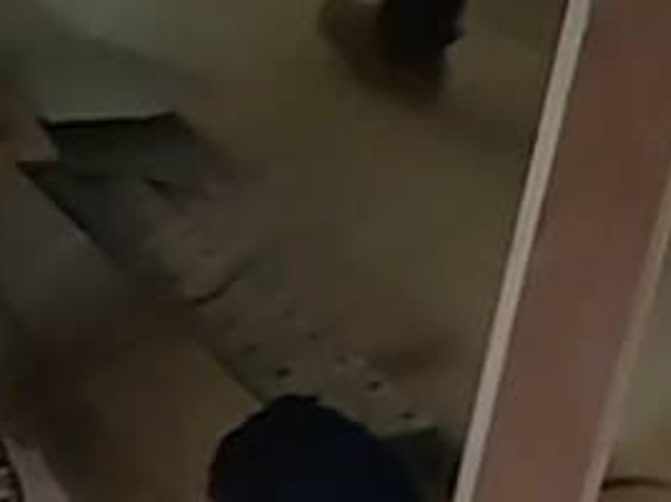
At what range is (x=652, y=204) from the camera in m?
0.954

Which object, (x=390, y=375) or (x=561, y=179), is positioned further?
(x=390, y=375)

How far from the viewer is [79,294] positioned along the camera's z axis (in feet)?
3.976

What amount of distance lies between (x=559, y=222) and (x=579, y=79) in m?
0.100

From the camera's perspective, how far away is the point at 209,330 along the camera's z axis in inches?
53.82

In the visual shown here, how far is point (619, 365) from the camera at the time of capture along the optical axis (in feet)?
3.385

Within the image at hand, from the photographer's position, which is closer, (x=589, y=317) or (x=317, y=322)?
(x=589, y=317)

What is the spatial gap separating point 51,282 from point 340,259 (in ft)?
1.303

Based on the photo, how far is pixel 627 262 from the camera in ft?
3.173

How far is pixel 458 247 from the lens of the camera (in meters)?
1.638

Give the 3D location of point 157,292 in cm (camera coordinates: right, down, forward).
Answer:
(-16.7, 3.9, 131.9)

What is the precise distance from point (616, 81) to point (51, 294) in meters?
0.534

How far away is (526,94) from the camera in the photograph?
68.60 inches

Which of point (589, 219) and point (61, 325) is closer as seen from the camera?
point (589, 219)

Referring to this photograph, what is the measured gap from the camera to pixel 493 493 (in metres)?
1.023

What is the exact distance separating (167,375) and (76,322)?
0.143m

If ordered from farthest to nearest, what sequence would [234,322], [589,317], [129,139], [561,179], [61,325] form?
[129,139]
[234,322]
[61,325]
[589,317]
[561,179]

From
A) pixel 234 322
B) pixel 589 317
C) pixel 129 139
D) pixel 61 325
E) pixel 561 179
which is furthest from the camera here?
pixel 129 139

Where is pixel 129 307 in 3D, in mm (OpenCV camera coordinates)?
(-187, 51, 1277)

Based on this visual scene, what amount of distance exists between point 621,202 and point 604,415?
190mm

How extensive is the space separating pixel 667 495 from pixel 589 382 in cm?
24.3

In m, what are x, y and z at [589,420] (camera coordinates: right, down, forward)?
(0.186, 0.124, 1.040)

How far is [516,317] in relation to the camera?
93.5cm
